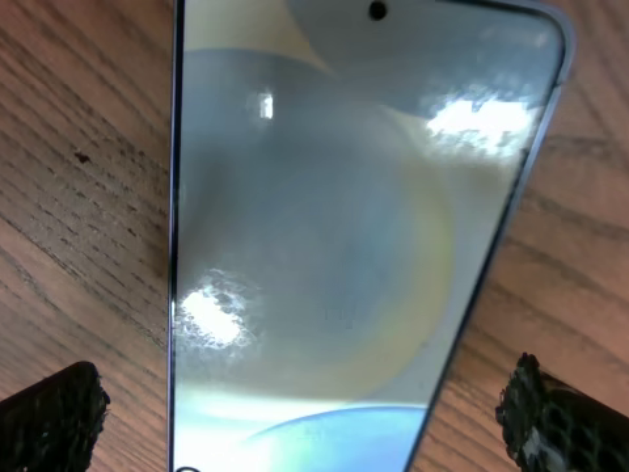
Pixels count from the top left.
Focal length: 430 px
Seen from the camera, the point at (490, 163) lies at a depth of 10 centimetres.
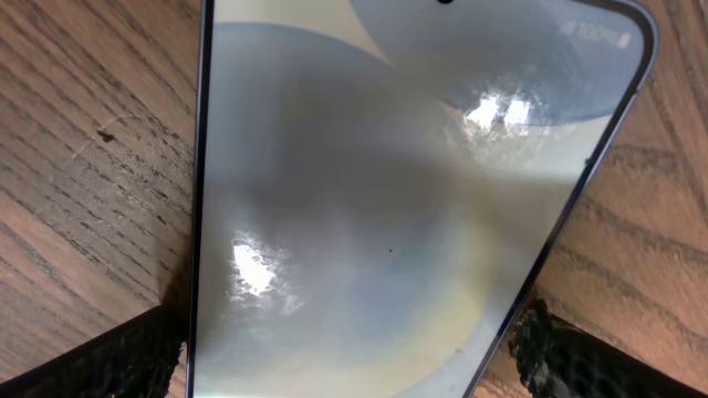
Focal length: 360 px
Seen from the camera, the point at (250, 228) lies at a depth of 9 centimetres.
